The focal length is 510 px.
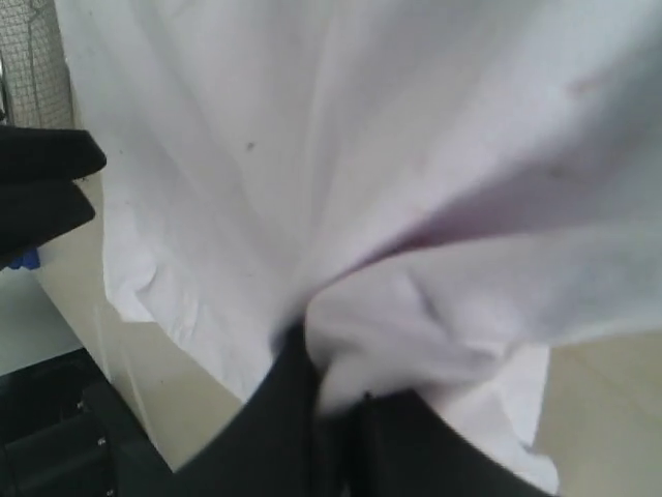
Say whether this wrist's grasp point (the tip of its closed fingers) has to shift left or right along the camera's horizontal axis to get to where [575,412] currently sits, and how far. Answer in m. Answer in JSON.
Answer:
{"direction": "right", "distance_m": 0.073}

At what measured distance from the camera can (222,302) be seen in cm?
32.3

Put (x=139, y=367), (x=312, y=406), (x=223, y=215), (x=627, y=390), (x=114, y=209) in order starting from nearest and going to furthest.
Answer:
1. (x=312, y=406)
2. (x=627, y=390)
3. (x=223, y=215)
4. (x=114, y=209)
5. (x=139, y=367)

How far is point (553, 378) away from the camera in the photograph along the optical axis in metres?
0.155

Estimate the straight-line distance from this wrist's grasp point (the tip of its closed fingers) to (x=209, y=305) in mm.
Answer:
231

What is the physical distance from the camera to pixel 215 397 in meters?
0.369

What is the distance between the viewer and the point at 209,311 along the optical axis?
338 millimetres

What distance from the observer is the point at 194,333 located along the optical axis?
35.9 centimetres

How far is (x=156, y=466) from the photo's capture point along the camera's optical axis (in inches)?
20.03

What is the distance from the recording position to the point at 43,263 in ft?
2.646

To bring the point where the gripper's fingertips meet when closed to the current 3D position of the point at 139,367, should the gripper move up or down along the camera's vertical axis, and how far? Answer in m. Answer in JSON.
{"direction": "down", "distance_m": 0.107}

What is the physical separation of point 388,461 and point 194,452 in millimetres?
413

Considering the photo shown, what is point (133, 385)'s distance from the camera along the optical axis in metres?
0.539

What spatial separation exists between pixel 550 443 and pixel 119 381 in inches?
21.02

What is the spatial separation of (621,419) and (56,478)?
1.826 ft

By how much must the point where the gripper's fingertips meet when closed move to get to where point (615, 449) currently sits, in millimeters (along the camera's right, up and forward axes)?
(81, -31, 24)

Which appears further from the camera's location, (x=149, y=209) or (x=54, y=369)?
(x=54, y=369)

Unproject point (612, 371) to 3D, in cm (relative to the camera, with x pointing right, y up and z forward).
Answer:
(7.7, -3.9, 14.0)

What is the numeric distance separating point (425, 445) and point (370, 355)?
2.9 cm

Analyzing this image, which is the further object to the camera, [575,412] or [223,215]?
[223,215]

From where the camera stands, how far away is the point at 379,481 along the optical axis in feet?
0.200

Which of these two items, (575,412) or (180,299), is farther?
(180,299)

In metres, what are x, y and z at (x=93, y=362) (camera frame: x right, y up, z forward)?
(-0.306, -0.177, 0.669)

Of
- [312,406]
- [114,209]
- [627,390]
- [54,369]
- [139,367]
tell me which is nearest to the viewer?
[312,406]

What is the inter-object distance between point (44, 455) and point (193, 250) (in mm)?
355

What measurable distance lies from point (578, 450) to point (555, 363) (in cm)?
2.7

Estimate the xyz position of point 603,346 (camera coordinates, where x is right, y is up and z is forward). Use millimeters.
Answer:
(75, -33, 141)
